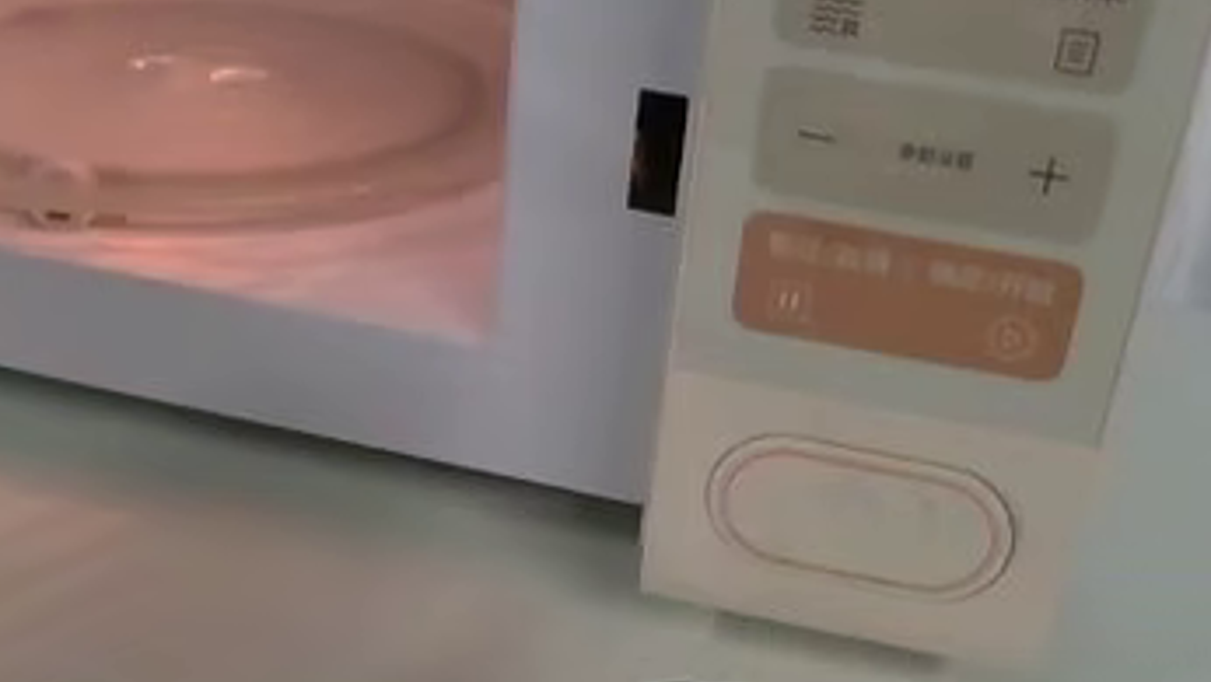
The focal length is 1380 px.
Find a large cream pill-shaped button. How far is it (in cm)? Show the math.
Position in the image: (897, 526)
Edge pixels: (713, 484), (1010, 550)
Span in the image = √((1010 - 713)² + (550 - 484)²) = 304 px
True span ≈ 5.7 cm
Distance = focal length · true span / span in the image = 1380 · 5.7 / 304 = 25.9 cm
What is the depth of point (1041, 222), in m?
0.23
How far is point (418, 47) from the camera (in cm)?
48.5
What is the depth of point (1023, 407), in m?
0.25
